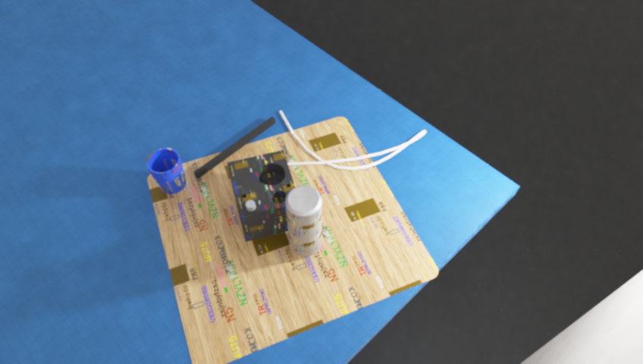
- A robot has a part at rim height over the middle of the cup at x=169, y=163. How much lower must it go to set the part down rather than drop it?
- 6.3 cm
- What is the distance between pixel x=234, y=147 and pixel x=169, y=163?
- 12.2 cm
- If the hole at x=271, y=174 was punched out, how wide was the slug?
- 4.6 cm
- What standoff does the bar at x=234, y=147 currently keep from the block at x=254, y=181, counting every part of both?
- 6.4 cm
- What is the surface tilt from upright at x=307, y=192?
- 90°
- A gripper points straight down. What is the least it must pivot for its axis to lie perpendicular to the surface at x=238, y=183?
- 0°
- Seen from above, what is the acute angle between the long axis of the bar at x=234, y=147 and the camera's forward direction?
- 43°
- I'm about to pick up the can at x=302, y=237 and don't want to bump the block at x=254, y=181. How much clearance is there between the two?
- 0.5 cm
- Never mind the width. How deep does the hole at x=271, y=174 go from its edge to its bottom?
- 2.7 cm
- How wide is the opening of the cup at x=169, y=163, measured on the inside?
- 5.0 cm
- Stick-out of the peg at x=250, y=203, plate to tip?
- 1.0 cm
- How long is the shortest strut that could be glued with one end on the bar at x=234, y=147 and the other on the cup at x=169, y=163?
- 1.6 cm
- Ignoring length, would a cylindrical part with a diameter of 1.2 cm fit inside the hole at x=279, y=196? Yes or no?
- yes
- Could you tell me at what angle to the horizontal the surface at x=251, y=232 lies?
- 90°
